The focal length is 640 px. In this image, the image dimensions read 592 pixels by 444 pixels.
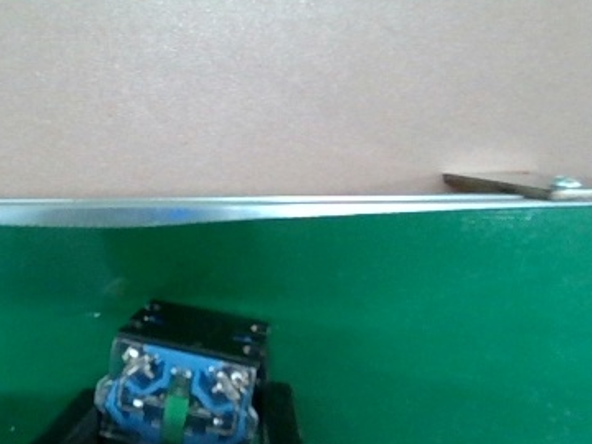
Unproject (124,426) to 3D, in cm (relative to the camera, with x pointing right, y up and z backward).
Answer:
(-3.8, -4.5, -13.8)

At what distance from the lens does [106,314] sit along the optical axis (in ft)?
0.52

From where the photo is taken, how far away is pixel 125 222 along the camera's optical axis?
0.16 metres

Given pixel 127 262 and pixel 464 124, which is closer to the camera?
pixel 127 262

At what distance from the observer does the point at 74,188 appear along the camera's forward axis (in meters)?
0.22

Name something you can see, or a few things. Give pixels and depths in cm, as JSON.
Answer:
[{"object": "button", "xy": [176, 407], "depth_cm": 13.6}]

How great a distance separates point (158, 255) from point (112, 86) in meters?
0.09

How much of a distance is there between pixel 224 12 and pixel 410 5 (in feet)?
0.22

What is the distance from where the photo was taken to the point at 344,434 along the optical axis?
0.572ft

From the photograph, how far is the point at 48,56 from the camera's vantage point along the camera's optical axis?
0.696 ft

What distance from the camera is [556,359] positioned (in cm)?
18.0

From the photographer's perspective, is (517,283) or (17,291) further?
(517,283)

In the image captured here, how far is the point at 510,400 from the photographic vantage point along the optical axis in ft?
0.59

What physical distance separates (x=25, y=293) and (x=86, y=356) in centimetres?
2.2

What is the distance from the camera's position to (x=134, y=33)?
0.707ft

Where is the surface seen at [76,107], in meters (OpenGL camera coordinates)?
(-0.078, 0.040, -0.217)

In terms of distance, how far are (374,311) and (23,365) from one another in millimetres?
91

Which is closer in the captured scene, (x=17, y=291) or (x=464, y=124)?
(x=17, y=291)
